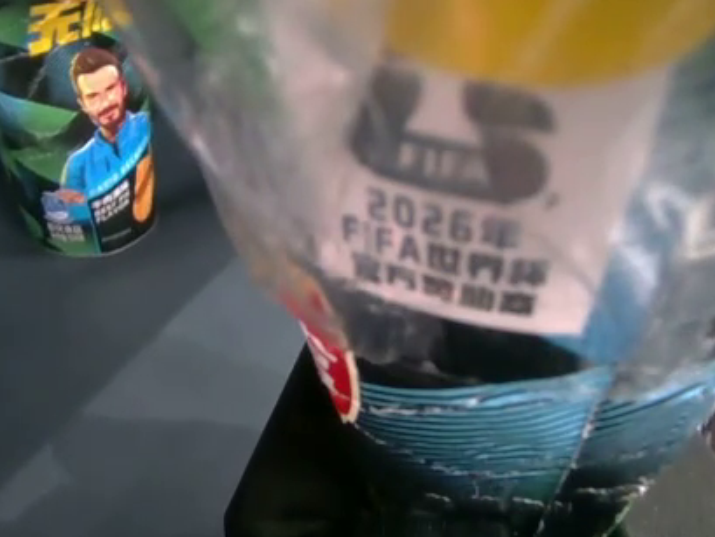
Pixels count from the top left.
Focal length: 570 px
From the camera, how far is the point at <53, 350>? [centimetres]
Its depth is about 28.2 centimeters.
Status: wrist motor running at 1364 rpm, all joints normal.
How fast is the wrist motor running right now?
The wrist motor is running at 1364 rpm.
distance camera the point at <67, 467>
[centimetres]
The camera is 24.7 centimeters from the point at <67, 467>.
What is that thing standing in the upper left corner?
It is a colourful can-shaped container with a picture of a bearded man in a blue top.
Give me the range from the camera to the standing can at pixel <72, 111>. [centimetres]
27.2 centimeters from the camera.
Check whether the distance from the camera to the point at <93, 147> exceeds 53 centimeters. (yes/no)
no
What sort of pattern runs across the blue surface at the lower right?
Thin, wavy horizontal lines
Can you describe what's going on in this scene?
A blurry, clear plastic-like item with a white printed panel fills much of the right side, above a worn, blue ridged surface. A colourful illustrated container stands on a dark grey surface further back on the left.
